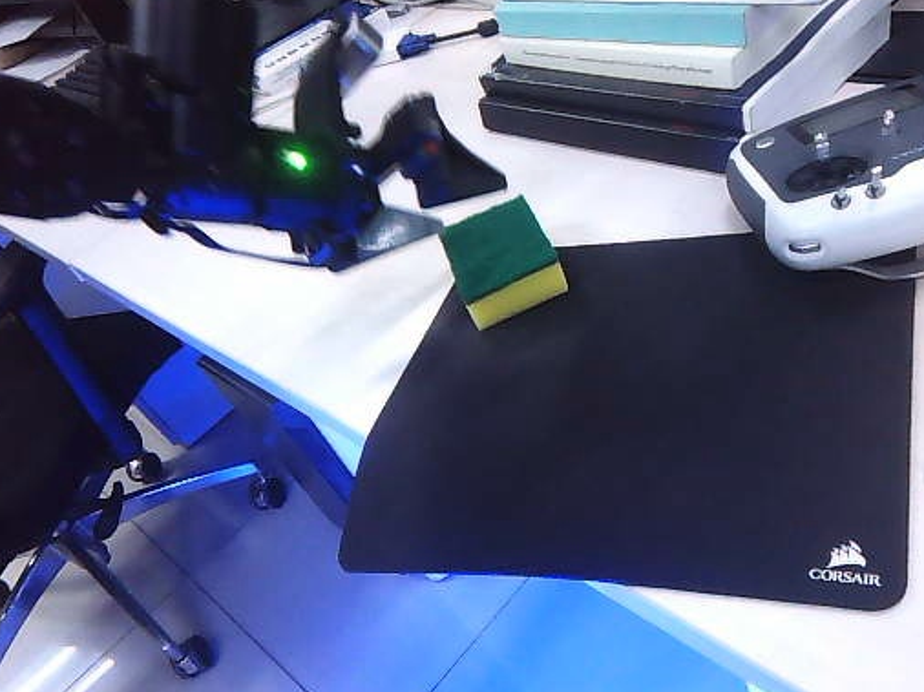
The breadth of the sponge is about 69 millimeters.
